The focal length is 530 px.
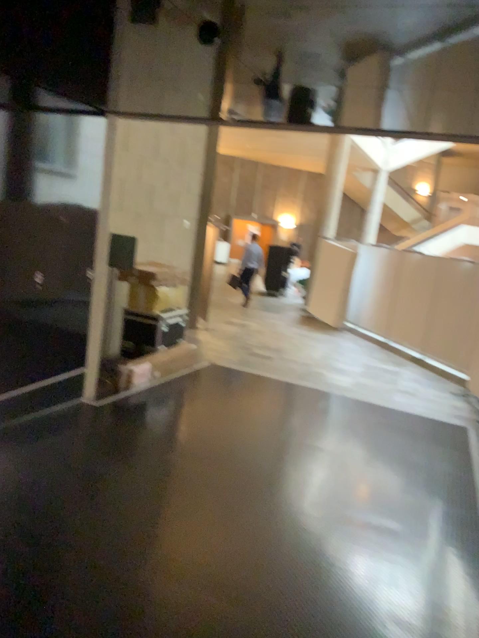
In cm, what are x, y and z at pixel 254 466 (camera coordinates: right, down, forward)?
(11, 123, 441)

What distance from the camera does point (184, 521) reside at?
3.42 m

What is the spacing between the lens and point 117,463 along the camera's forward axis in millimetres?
4094

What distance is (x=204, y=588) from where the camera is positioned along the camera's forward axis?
2.79 m

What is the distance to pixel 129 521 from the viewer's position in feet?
10.8

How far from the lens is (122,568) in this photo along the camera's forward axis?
112 inches

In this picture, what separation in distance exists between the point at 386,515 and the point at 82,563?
2152 millimetres

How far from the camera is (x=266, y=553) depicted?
3199 mm

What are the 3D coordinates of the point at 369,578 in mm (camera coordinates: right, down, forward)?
(745, 1513, 3092)

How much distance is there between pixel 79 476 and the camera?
3.83m

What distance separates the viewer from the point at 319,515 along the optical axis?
374cm

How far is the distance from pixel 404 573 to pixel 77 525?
77.4 inches

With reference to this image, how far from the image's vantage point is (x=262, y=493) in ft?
13.0

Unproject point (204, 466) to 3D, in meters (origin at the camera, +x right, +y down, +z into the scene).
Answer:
(-0.29, 1.19, 4.27)
